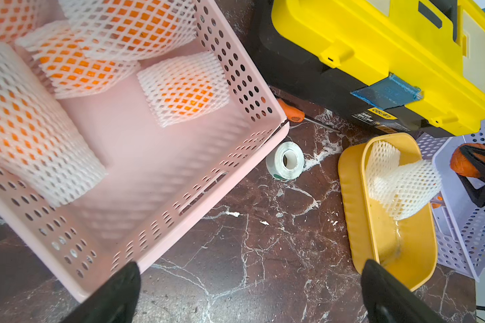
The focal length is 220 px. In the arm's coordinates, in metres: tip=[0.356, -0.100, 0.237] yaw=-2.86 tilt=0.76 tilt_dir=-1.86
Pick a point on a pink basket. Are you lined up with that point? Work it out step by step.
Pink basket: pixel (173, 213)
Where the gripper would land if it went straight down: (184, 220)
Error right in the picture ≈ -0.005 m
Error up in the picture ≈ 0.001 m
Picture right, in the arm's axes = (cos(yaw), sin(yaw)) = (cos(-2.86), sin(-2.86)) = (-0.961, -0.278)
Picture up, in the arm's axes = (-sin(yaw), cos(yaw)) = (0.278, -0.961)
Move = error right × picture right + error up × picture up = -0.005 × (-0.961, -0.278) + 0.001 × (0.278, -0.961) = (0.005, 0.000) m
Goal = tip + move = (0.356, -0.100) + (0.005, 0.000) = (0.361, -0.100) m
Length of the move = √(0.005² + 0.000²) = 0.005 m
Lined up (within 0.02 m)? 0.005 < 0.02, so yes
